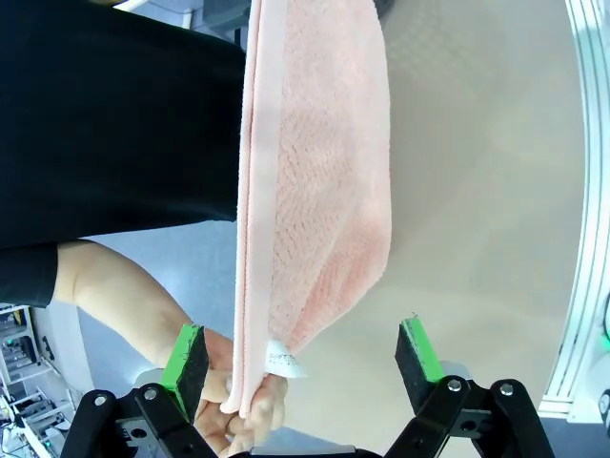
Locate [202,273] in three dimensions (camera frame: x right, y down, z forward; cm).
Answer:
(-58.3, 22.3, 191.8)

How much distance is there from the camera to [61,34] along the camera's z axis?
0.300 metres

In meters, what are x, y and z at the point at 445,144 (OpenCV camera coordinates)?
(0.226, -0.144, 0.510)

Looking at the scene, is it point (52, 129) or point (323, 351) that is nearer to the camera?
point (52, 129)

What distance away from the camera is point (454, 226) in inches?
20.46

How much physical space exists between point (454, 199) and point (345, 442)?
541 mm

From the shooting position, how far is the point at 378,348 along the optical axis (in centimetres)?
59.8

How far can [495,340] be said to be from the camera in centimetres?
50.3

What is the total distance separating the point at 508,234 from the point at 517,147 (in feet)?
0.452

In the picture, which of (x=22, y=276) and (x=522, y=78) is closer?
(x=22, y=276)

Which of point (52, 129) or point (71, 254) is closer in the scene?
point (52, 129)

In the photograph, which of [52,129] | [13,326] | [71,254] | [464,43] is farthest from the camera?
[13,326]

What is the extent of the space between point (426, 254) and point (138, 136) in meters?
0.478

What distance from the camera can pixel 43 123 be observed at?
31.2cm

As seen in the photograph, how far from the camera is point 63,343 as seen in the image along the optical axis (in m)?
3.094

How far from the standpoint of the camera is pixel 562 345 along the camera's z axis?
0.558 meters

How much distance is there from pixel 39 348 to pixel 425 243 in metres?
5.158

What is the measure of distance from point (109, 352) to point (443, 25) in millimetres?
3183

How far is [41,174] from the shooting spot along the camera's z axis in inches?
12.89

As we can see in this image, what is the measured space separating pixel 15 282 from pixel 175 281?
175.7 cm

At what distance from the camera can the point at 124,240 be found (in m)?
2.260

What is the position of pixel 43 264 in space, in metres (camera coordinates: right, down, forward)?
(-0.351, 0.041, 0.372)

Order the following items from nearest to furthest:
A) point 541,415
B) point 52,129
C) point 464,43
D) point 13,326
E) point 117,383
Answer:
point 52,129 < point 464,43 < point 541,415 < point 117,383 < point 13,326
